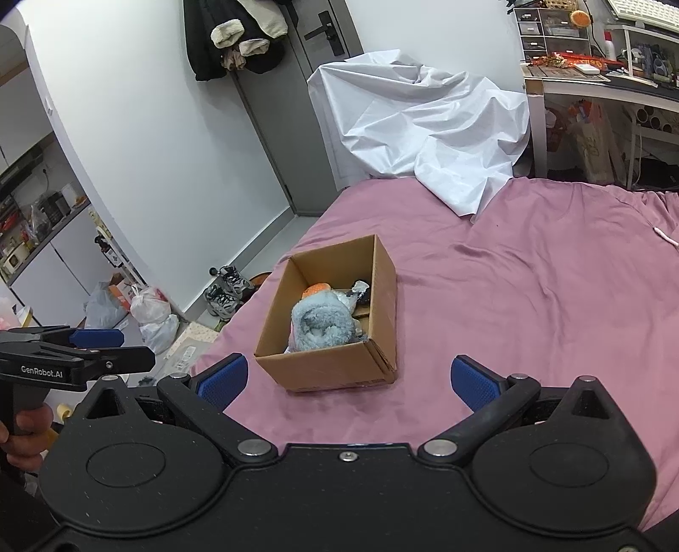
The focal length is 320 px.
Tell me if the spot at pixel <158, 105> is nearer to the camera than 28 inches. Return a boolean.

False

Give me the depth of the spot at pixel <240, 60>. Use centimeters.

107.7 centimeters

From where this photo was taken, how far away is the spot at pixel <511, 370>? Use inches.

12.6 inches

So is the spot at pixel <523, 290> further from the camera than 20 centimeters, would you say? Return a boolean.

True

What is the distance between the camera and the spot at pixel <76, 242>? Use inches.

66.5 inches

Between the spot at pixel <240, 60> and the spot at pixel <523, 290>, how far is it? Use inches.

54.3 inches

